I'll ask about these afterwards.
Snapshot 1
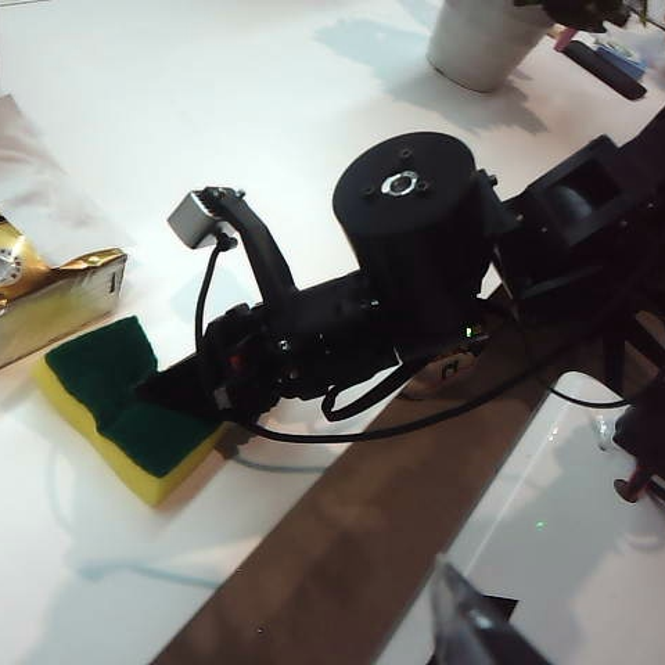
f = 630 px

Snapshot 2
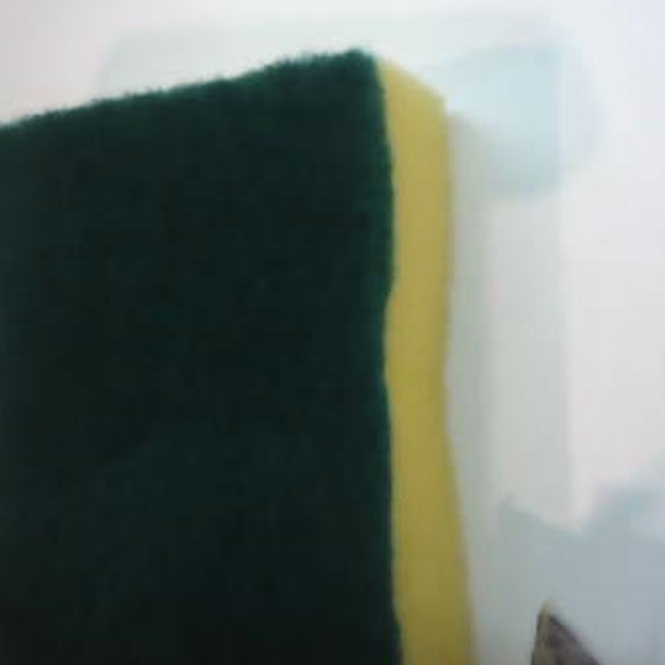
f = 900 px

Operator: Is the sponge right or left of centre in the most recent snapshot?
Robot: Left.
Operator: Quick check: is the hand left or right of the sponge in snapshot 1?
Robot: Right.
